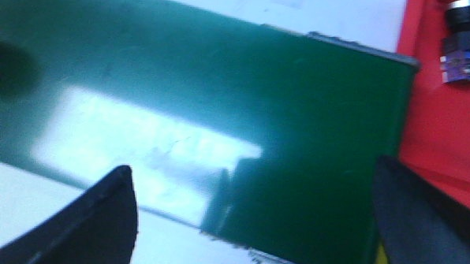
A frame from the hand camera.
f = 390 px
**Question:** Figure out whether the red tray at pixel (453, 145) lies left or right of the hand.
**Answer:** right

**Question:** If the gripper moves 8cm in the direction it points, is it still short of the red tray, or not?
**Answer:** yes

